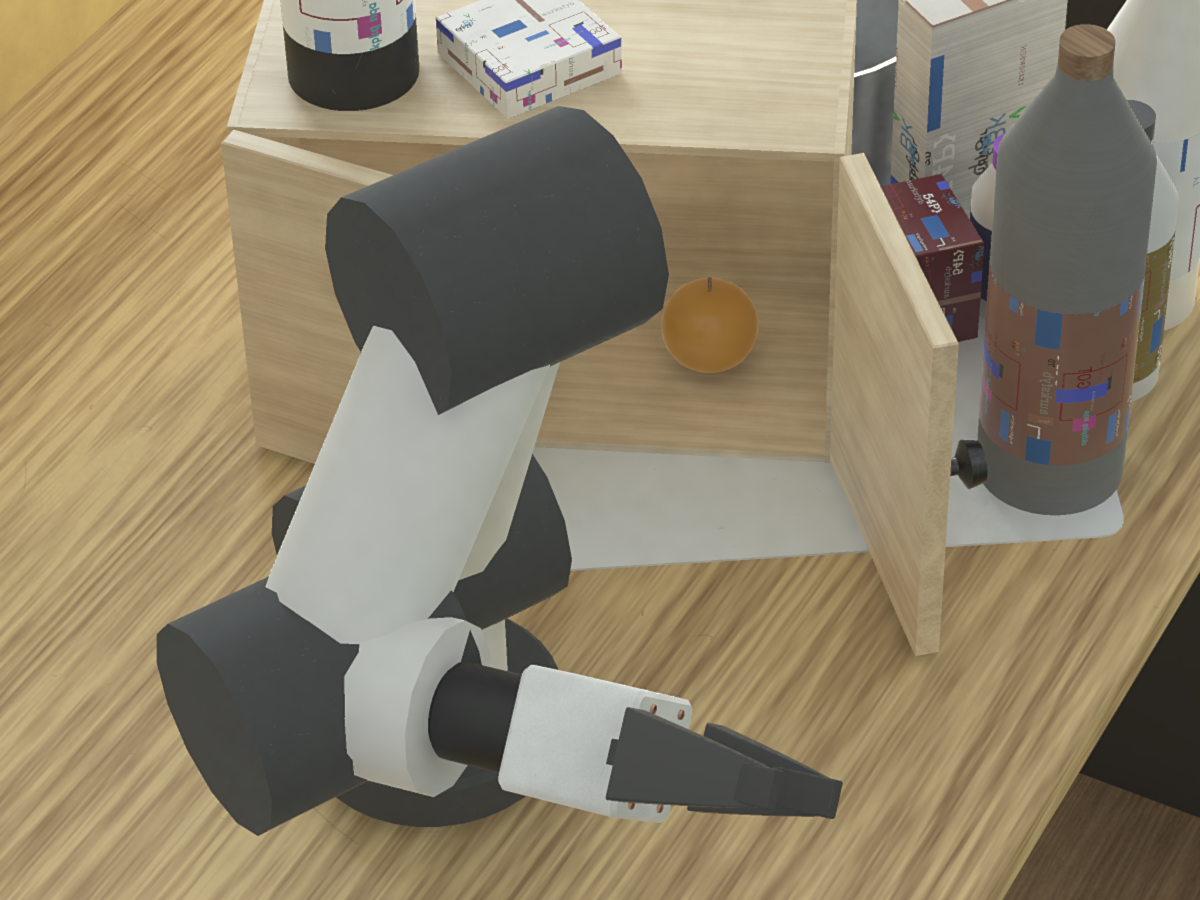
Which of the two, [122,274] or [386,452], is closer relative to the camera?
[386,452]

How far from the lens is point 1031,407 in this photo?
2009 mm

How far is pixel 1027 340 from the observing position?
1979 mm

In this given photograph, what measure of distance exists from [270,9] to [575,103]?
8.05 inches

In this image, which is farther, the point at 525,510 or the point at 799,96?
the point at 799,96

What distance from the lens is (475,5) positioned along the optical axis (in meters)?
2.009

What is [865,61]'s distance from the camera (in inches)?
94.10

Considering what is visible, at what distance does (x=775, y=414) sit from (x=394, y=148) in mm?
291

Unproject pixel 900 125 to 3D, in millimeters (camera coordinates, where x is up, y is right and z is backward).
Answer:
(206, 191, -2213)

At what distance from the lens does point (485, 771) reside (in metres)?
1.873

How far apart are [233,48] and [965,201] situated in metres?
0.539

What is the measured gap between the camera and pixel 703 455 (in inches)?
82.88

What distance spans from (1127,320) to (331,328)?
0.456m

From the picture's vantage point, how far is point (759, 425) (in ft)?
6.943

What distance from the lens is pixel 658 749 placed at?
5.033ft

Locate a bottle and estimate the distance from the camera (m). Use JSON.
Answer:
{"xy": [1066, 286], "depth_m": 1.943}

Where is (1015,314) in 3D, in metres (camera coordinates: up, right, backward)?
(0.077, 0.235, -1.974)

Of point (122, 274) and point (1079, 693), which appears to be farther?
point (122, 274)
